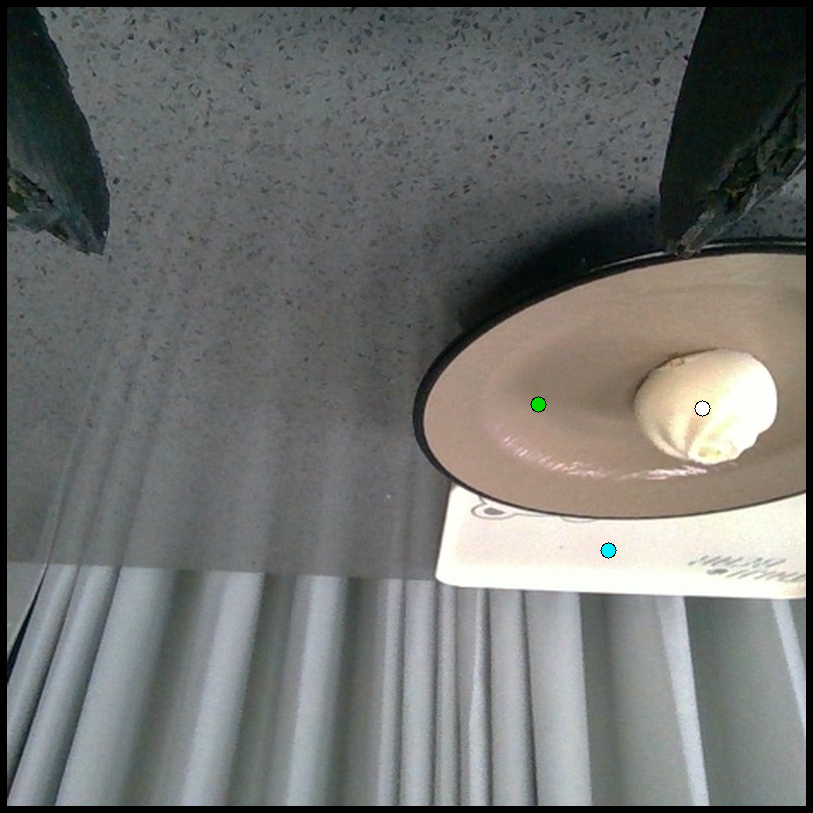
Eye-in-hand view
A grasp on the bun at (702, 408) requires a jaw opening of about 57 millimeters.
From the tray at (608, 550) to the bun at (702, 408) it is 359 millimeters.
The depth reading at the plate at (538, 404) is 321 millimeters.
